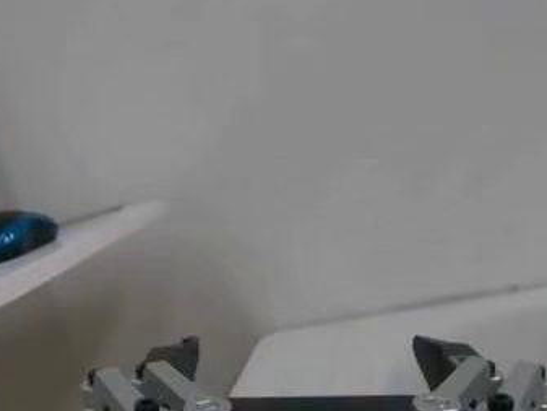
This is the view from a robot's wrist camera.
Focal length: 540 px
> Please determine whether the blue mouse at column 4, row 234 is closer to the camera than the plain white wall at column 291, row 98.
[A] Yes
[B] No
[A] Yes
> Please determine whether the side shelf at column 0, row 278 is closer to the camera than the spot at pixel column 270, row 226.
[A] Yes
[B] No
[A] Yes
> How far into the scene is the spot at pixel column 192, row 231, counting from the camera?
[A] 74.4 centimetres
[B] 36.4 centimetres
[A] 74.4 centimetres
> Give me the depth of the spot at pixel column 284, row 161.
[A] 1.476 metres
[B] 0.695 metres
[B] 0.695 metres
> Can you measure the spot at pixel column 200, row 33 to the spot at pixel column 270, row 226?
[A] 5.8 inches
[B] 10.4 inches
[B] 10.4 inches
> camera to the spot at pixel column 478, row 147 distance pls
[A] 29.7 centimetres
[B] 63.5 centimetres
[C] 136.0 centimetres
[B] 63.5 centimetres
